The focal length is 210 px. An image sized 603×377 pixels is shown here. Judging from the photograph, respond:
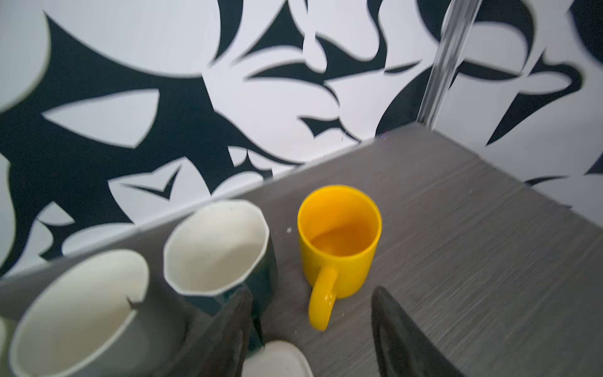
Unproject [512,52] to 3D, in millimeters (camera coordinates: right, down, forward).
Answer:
(361, -211, 374)

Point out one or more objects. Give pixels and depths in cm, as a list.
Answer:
- table [457, 228]: 30.7 cm

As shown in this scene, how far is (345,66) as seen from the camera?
381 mm

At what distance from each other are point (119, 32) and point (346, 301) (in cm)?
38.0

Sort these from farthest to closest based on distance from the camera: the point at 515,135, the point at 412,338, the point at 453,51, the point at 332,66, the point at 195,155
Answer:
1. the point at 453,51
2. the point at 515,135
3. the point at 332,66
4. the point at 195,155
5. the point at 412,338

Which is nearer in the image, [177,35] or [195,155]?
[177,35]

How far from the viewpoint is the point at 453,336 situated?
0.218 metres

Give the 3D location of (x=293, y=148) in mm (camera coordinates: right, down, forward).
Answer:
(-31, -60, 422)

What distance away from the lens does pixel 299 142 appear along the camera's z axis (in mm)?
421

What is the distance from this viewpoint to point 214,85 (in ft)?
0.989

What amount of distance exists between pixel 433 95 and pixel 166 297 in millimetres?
600

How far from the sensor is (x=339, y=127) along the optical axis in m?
0.449

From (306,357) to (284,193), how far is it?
0.218m

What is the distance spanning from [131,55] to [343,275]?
32.8 cm

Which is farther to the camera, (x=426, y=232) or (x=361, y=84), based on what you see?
(x=361, y=84)

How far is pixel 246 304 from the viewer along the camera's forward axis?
93 mm

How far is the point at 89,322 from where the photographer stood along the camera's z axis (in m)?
0.181

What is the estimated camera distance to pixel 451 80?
47.9 centimetres
